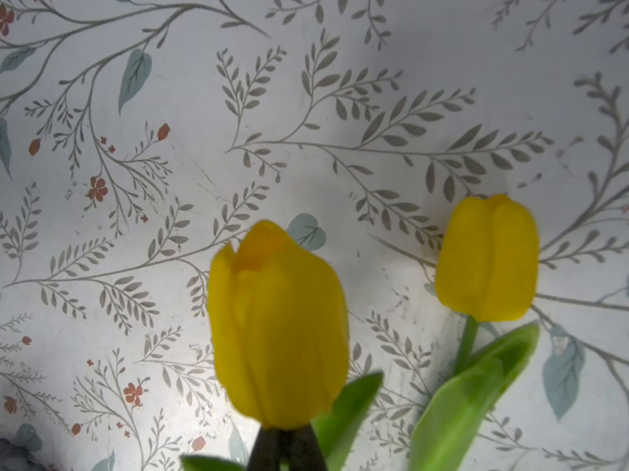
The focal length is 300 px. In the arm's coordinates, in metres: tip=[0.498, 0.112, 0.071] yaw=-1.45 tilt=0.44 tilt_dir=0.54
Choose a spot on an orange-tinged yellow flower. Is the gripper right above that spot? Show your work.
Orange-tinged yellow flower: pixel (489, 254)
Going straight down, the gripper lands at: (311, 353)
Error right in the picture ≈ 0.061 m
Error up in the picture ≈ 0.050 m
Picture right, in the arm's axes = (cos(yaw), sin(yaw)) = (cos(-1.45), sin(-1.45)) = (0.121, -0.993)
Picture up, in the arm's axes = (-sin(yaw), cos(yaw)) = (0.993, 0.121)
Move = error right × picture right + error up × picture up = 0.061 × (0.121, -0.993) + 0.050 × (0.993, 0.121) = (0.057, -0.055) m
Goal = tip + move = (0.498, 0.112) + (0.057, -0.055) = (0.555, 0.057) m
Length of the move = √(0.057² + (-0.055)²) = 0.079 m
Lined up (within 0.02 m)? 0.079 ≥ 0.02, so no
